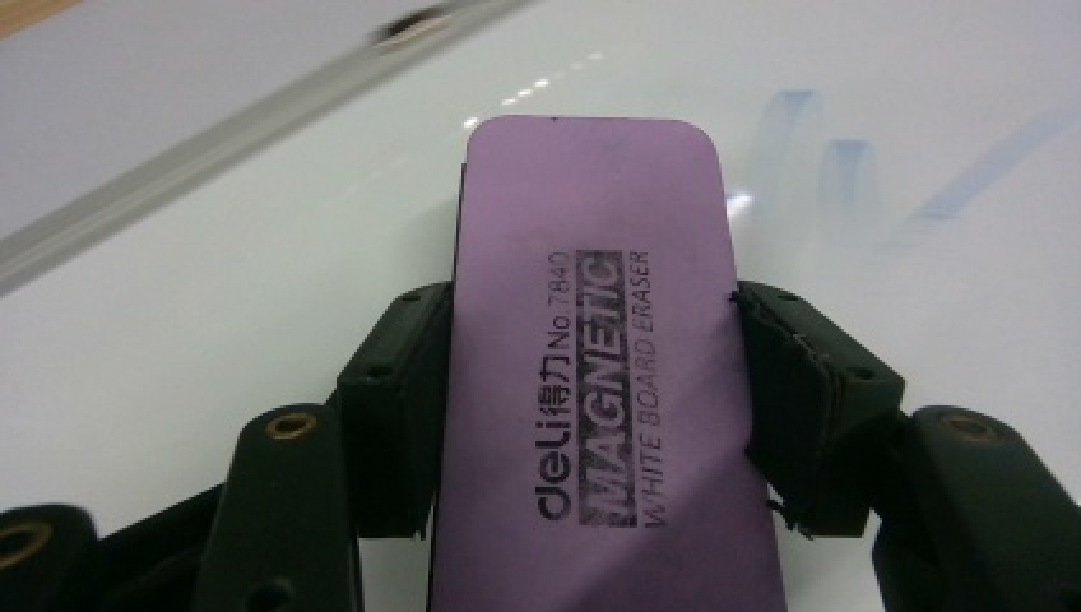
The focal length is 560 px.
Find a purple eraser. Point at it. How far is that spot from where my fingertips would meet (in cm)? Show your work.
Where the fingertips would meet: pixel (587, 343), depth: about 11.4 cm
Purple eraser: pixel (602, 516), depth: about 7.5 cm
Forward = object depth - fingertip depth = 7.5 - 11.4 = -3.9 cm
Right of the fingertips: about -0.1 cm
Down from the fingertips: about 2.1 cm
Straight-line distance = sqrt(forward^2 + right^2 + down^2) = sqrt((-3.9)^2 + (-0.1)^2 + 2.1^2) = 4.4 cm
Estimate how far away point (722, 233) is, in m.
0.093
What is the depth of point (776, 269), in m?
0.128
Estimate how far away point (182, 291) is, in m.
0.140
